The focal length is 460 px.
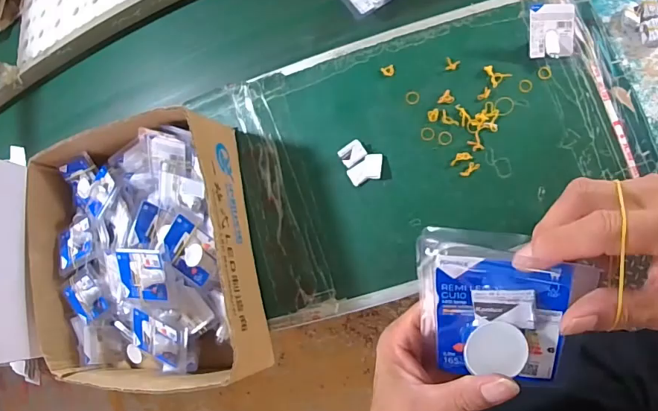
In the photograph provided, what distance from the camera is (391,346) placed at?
0.28 m

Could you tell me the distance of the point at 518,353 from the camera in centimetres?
23.0

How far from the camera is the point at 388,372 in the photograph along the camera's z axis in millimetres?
279

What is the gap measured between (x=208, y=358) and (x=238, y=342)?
138mm

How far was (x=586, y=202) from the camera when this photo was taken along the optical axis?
0.668 feet

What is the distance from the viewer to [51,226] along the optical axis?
76.9cm

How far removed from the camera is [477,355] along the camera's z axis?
23.9 centimetres

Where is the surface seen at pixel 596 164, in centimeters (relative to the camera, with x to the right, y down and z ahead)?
(40.7, -5.3, 61.3)

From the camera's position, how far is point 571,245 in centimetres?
19.4

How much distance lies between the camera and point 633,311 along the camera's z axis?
18.5cm

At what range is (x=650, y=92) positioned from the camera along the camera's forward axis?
1.951 ft

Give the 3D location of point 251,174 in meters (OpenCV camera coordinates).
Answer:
(-0.130, -0.049, 0.761)

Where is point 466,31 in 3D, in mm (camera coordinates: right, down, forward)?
(218, -281, 679)

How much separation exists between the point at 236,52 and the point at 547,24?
54.4cm
